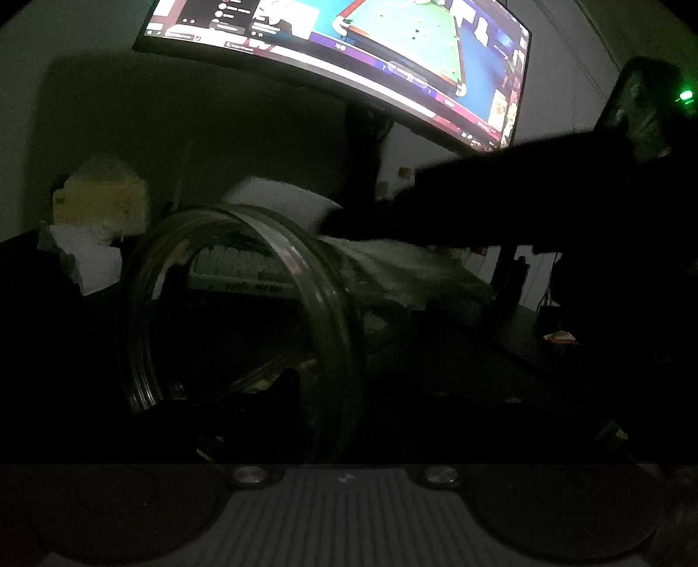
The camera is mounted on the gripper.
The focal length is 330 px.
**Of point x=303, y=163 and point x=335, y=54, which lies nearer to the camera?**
Point x=335, y=54.

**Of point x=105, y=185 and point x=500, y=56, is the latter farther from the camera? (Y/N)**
Y.

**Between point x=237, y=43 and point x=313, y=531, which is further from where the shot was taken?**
Point x=237, y=43.

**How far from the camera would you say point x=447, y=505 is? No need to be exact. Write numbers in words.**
Forty-eight millimetres.

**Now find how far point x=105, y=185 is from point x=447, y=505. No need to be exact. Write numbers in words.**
Four hundred seventy-one millimetres.

